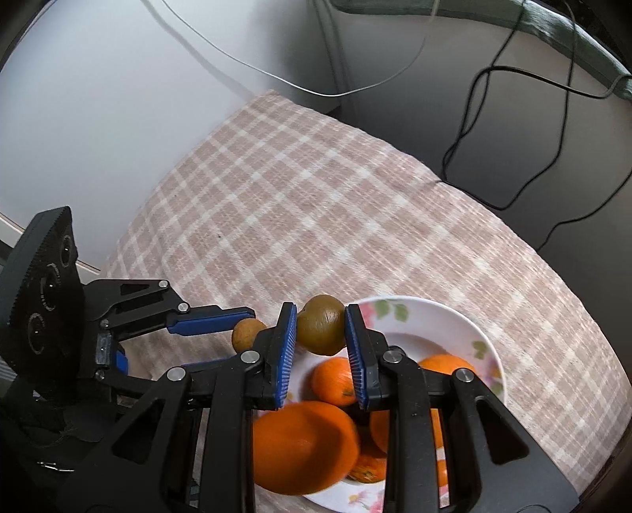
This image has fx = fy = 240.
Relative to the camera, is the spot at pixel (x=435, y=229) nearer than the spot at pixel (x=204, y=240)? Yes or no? Yes
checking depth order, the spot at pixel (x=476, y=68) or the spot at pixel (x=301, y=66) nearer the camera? That would be the spot at pixel (x=476, y=68).
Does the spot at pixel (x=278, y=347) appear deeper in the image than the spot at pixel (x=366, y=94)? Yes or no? No
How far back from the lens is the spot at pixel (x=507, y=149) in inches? Depth: 9.2 inches.
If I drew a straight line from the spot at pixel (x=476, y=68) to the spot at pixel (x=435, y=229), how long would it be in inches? ~8.5 inches
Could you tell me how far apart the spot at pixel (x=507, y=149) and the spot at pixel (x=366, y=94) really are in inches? I get 10.8 inches.
